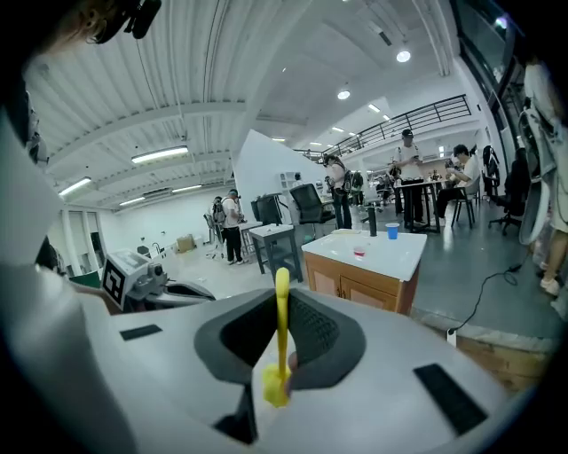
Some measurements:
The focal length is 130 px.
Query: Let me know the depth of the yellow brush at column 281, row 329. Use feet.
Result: 0.3 feet
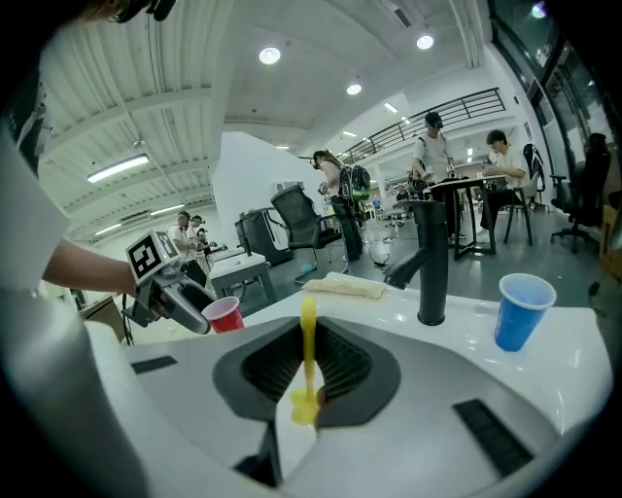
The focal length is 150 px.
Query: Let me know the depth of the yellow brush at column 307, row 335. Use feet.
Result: 0.3 feet
